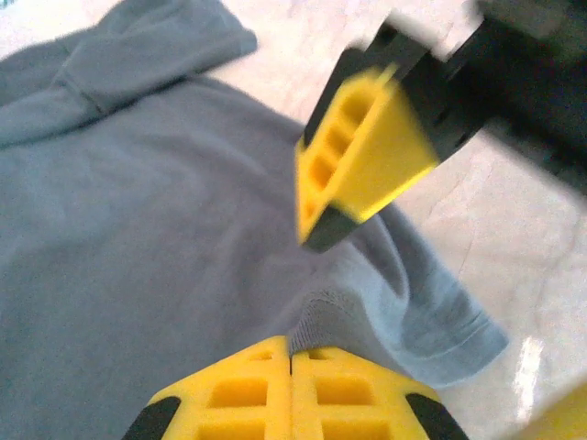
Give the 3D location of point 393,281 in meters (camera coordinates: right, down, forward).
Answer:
(0.062, 0.036, 0.214)

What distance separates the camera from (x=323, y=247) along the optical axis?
0.459ft

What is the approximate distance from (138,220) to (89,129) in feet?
0.405

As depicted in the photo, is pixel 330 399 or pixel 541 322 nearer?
pixel 330 399

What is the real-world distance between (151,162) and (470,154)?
0.817 feet

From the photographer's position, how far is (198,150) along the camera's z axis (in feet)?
0.966

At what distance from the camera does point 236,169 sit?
0.920 feet

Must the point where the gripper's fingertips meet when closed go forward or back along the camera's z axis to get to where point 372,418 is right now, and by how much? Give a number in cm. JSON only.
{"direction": "back", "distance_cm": 3.5}

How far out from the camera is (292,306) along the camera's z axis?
0.709ft

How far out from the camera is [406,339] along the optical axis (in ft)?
0.661

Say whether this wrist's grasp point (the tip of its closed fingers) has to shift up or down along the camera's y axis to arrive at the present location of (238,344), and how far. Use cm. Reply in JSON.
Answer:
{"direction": "down", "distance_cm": 3.6}

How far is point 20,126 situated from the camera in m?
0.314

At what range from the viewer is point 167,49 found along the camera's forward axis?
376mm

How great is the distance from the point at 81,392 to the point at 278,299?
0.402 feet

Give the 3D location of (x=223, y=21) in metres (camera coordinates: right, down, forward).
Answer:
(-0.072, -0.222, 0.398)

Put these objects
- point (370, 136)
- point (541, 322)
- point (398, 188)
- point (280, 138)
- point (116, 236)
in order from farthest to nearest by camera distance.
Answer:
point (280, 138)
point (116, 236)
point (541, 322)
point (398, 188)
point (370, 136)

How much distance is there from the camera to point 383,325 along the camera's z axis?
19.9cm

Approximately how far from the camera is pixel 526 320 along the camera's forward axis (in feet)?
0.665

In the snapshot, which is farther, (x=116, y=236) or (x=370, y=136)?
(x=116, y=236)

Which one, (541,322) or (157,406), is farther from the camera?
(541,322)

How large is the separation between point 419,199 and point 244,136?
0.147 meters

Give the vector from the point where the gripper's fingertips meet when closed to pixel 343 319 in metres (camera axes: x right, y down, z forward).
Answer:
(0.014, -0.009, 0.001)

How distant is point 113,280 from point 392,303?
0.178 m

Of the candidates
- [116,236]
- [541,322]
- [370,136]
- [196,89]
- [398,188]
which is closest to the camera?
[370,136]

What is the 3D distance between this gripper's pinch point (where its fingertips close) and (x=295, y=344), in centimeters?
1.2

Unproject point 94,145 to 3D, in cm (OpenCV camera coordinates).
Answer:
(-16.8, -6.6, 31.0)

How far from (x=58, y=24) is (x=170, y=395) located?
51.8cm
